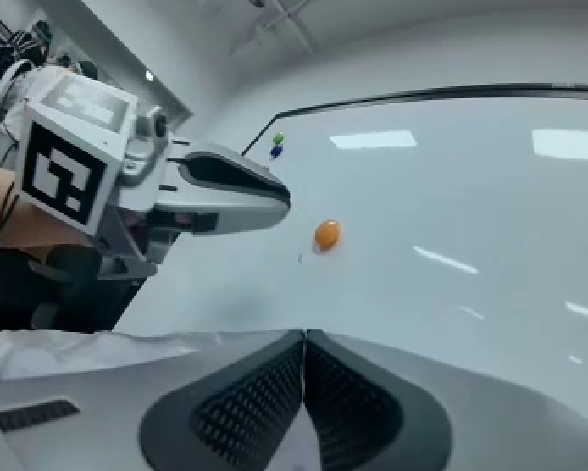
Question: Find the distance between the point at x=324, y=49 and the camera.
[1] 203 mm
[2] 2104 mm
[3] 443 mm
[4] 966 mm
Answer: 2

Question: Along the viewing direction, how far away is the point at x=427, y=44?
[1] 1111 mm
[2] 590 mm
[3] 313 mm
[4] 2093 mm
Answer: 1

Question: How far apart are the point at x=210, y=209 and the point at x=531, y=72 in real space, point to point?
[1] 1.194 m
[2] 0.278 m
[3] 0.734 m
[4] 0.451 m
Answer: 1

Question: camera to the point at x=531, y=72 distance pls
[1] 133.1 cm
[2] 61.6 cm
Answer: 2

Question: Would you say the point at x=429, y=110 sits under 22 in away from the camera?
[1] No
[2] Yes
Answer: 2

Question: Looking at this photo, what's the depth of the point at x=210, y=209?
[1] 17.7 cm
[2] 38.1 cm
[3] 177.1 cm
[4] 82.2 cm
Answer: 1

